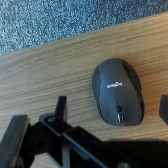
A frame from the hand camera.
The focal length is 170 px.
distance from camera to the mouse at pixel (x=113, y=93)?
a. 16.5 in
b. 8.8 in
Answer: b
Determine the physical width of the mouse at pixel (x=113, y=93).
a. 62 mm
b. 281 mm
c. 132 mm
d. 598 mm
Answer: a
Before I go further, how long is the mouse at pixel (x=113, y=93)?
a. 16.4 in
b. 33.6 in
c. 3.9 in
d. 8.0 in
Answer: c
